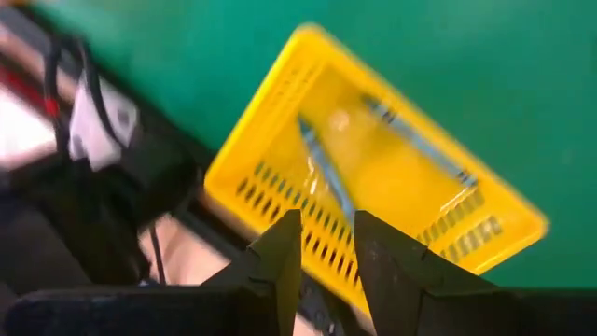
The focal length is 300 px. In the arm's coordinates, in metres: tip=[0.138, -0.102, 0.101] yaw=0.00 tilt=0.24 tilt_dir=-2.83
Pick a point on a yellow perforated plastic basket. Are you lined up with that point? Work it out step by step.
Yellow perforated plastic basket: pixel (279, 202)
Going straight down, the gripper lands at: (353, 133)
Gap right in the picture ≈ -0.047 m
Gap up in the picture ≈ -0.046 m
Picture right, in the arm's axes = (cos(yaw), sin(yaw)) = (cos(0.00), sin(0.00)) = (1.000, 0.000)
Picture up, in the arm's axes = (-sin(yaw), cos(yaw)) = (0.000, 1.000)
Move = gap right × picture right + gap up × picture up = -0.047 × (1.000, 0.000) + (-0.046) × (0.000, 1.000) = (-0.047, -0.046) m
New position = tip + move = (0.138, -0.102) + (-0.047, -0.046) = (0.091, -0.148) m
Distance to move = √((-0.047)² + (-0.046)²) = 0.066 m
Lined up (within 0.02 m)? 0.066 ≥ 0.02, so no
